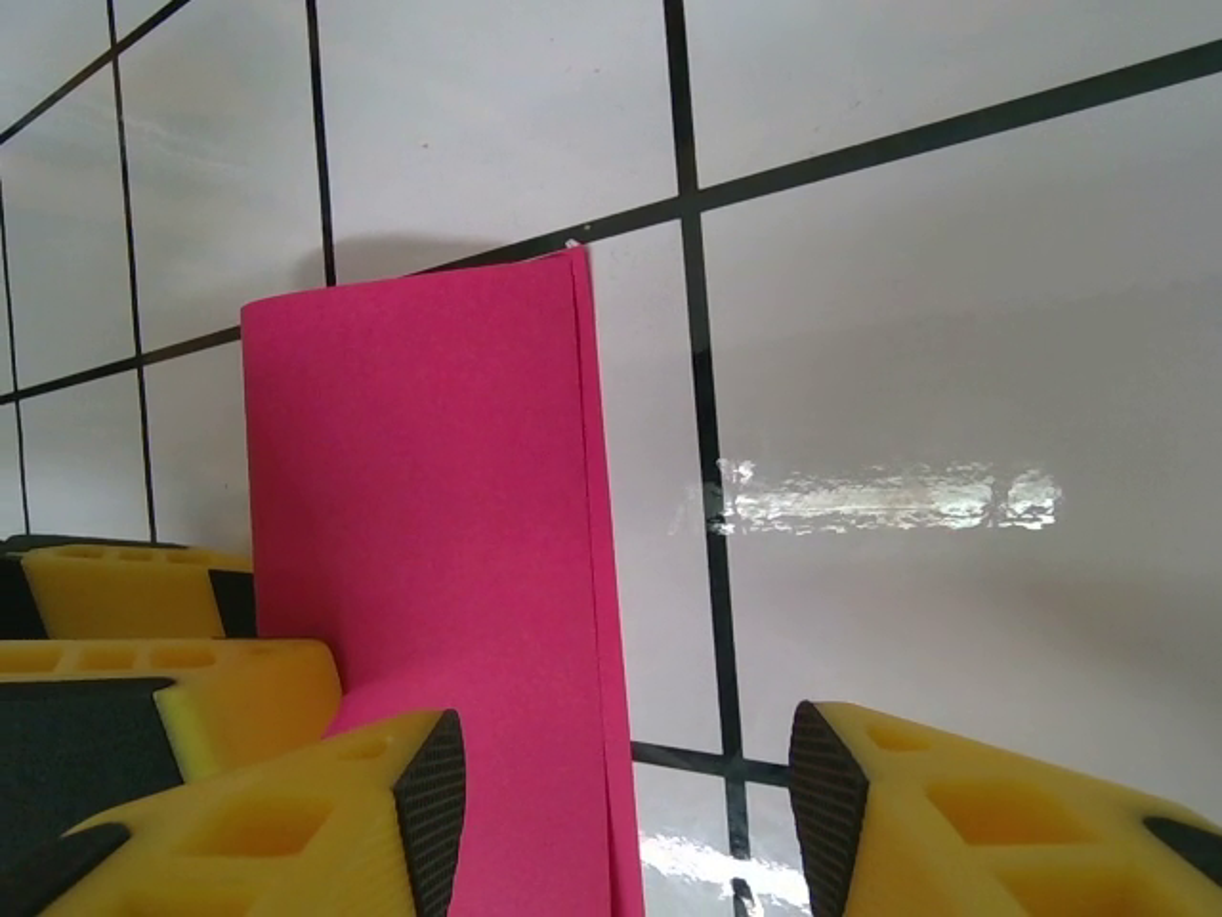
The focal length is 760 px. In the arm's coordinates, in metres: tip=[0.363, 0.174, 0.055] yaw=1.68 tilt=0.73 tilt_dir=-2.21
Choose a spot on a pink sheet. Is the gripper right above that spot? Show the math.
Pink sheet: at (430, 507)
Spot straight below the gripper: (765, 666)
Offset right in the image ≈ -0.070 m
Offset up in the image ≈ 0.027 m
Image right, in the arm's axes = (cos(yaw), sin(yaw)) = (cos(1.68), sin(1.68)) = (-0.109, 0.994)
Image up, in the arm's axes = (-sin(yaw), cos(yaw)) = (-0.994, -0.109)
Move = offset right · image right + offset up · image up = -0.070 · (-0.109, 0.994) + 0.027 · (-0.994, -0.109) = (-0.019, -0.073) m
Goal = tip + move = (0.363, 0.174) + (-0.019, -0.073) = (0.344, 0.101) m
Distance to move = √((-0.019)² + (-0.073)²) = 0.075 m
Lined up (within 0.02 m)? 0.075 ≥ 0.02, so no
